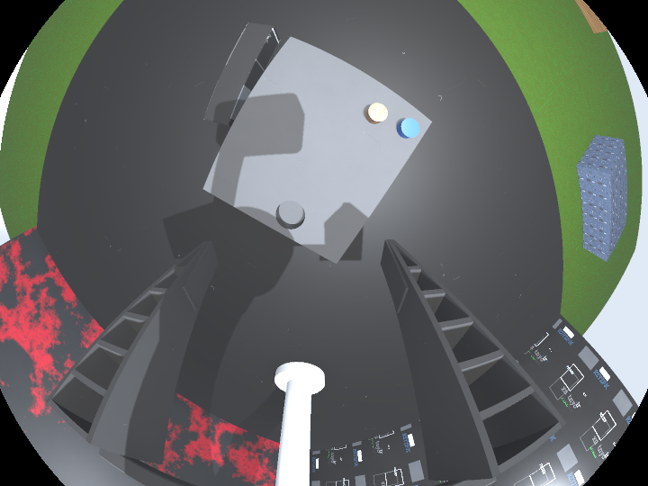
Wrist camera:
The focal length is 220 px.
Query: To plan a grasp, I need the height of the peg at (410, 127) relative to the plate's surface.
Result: 0.5 inches
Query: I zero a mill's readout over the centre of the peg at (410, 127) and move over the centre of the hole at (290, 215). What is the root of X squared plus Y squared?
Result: 5.2 inches
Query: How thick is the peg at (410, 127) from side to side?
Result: 0.7 inches
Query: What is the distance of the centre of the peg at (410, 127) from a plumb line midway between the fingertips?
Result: 4.6 inches
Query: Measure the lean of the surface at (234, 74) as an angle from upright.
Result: 90°
